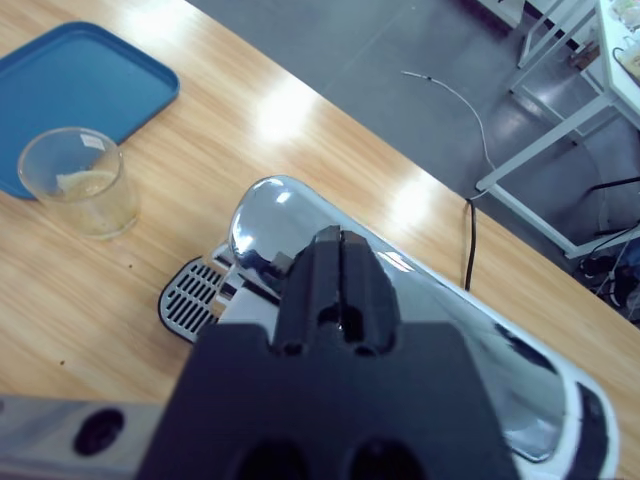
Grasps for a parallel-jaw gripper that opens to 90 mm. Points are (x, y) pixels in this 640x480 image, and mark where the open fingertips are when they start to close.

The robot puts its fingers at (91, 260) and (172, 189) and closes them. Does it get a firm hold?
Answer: No

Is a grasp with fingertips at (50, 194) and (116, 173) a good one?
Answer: No

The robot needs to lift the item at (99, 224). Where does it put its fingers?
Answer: [[24, 205], [137, 165]]

